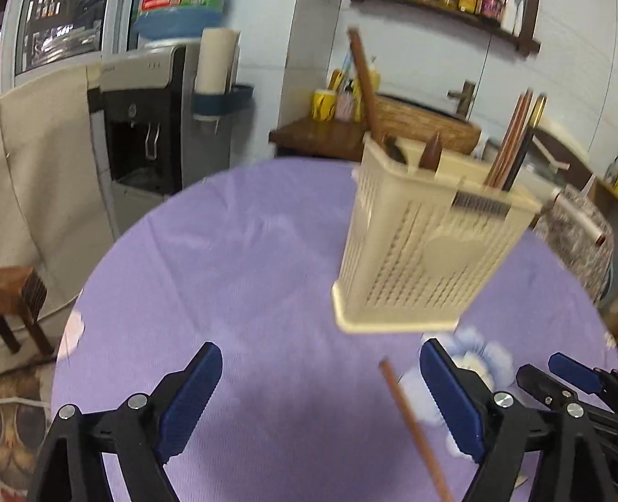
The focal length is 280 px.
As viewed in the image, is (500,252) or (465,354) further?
(465,354)

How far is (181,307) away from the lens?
23.4 cm

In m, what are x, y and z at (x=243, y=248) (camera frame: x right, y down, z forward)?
(-0.073, -0.003, 0.307)

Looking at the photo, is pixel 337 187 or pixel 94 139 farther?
pixel 94 139

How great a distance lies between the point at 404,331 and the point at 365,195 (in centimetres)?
13.6

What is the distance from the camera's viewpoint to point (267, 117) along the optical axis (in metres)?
0.781

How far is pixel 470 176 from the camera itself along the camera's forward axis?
8.65 inches

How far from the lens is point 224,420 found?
16.5 centimetres

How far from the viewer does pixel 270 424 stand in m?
0.168

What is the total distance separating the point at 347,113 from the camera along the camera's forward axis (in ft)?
3.037

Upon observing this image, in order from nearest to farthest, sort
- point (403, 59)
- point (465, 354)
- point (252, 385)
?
point (252, 385) → point (465, 354) → point (403, 59)

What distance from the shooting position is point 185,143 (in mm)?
651

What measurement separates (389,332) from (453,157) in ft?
0.554

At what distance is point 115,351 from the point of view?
0.185 metres

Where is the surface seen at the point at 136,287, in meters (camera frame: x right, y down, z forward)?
(-0.173, 0.034, 0.242)

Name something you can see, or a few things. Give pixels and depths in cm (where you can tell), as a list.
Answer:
- window (56, 24)
- water dispenser (147, 107)
- dark side table (323, 138): 73.4 cm

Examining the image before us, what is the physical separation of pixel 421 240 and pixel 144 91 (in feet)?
2.340

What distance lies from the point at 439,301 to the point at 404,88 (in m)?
1.006
